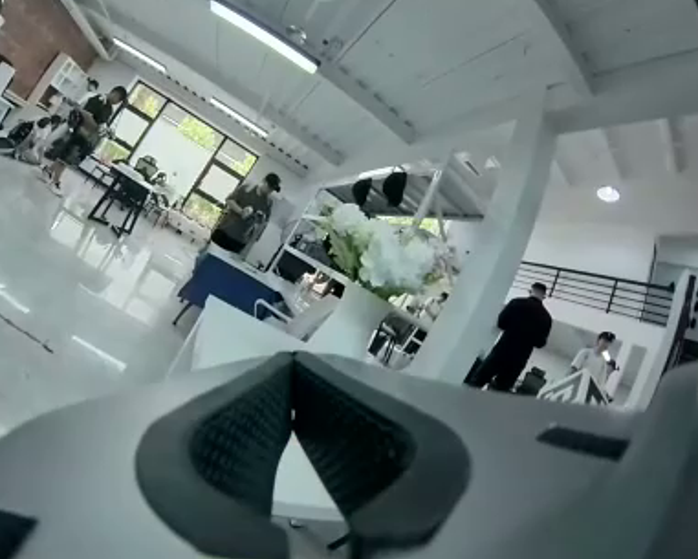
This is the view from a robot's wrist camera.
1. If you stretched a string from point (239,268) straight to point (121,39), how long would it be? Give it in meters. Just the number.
4.73
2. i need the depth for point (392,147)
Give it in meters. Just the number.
3.23
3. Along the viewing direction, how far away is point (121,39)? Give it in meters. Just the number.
2.42
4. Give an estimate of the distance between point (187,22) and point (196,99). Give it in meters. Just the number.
1.38
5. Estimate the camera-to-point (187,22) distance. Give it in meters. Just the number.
2.16
